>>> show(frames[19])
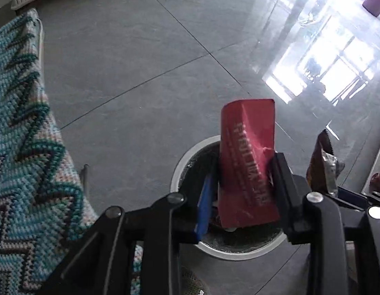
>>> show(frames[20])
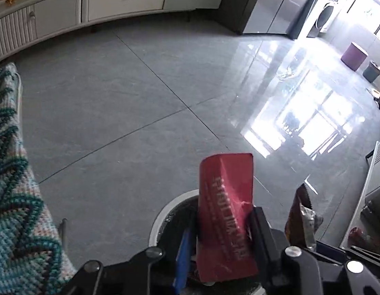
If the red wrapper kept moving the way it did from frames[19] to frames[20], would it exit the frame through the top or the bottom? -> the bottom
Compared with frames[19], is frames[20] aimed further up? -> yes
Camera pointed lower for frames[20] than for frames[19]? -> no
